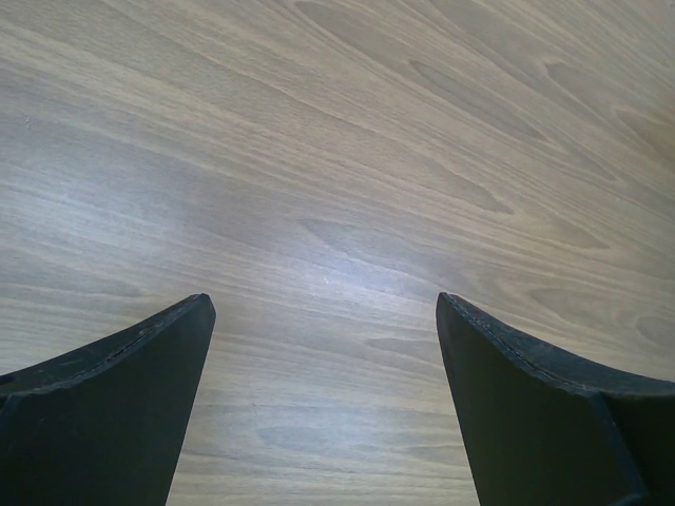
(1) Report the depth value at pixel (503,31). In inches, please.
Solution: 14.3 in
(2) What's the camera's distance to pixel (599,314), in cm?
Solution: 39.8 cm
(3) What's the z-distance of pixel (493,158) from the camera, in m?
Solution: 0.348 m
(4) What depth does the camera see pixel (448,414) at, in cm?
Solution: 31.6 cm
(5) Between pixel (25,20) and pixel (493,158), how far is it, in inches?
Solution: 12.8 in
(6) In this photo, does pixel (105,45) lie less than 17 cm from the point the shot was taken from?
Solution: no
